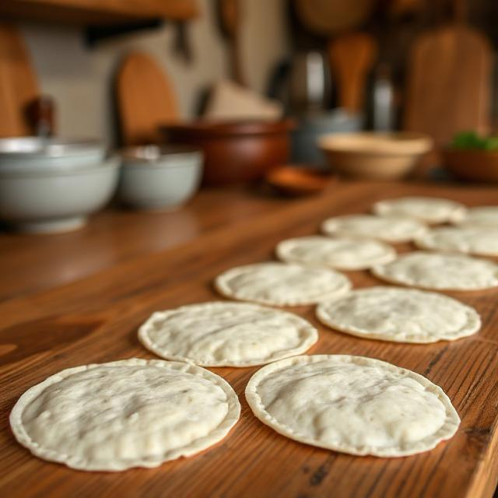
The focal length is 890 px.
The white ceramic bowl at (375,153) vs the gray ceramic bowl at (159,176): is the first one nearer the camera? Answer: no
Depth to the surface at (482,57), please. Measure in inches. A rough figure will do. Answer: Close to 80 inches.
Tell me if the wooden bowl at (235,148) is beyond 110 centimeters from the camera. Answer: yes
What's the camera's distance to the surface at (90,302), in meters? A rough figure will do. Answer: Its depth is about 1.07 meters.
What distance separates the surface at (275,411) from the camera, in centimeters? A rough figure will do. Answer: Looks like 88 centimeters.
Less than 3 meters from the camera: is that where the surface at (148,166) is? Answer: yes
